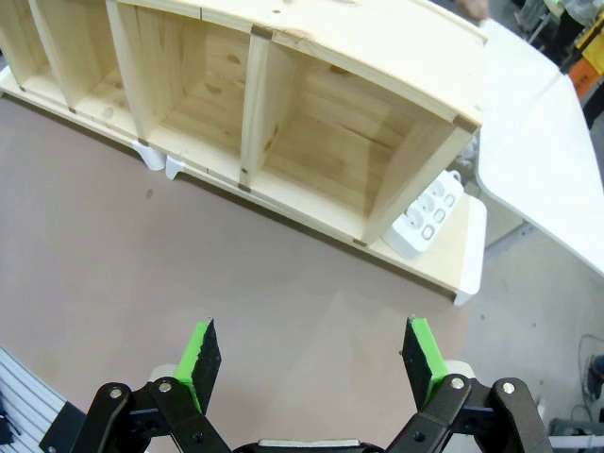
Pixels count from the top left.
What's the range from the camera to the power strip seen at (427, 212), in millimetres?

about 514 mm

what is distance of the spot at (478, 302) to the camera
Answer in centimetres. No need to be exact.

about 156 cm

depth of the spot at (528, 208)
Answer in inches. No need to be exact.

about 28 in

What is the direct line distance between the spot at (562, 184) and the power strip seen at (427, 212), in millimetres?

about 648 mm

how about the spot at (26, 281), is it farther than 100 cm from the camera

no

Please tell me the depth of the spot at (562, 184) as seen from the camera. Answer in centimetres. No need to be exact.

about 80 cm

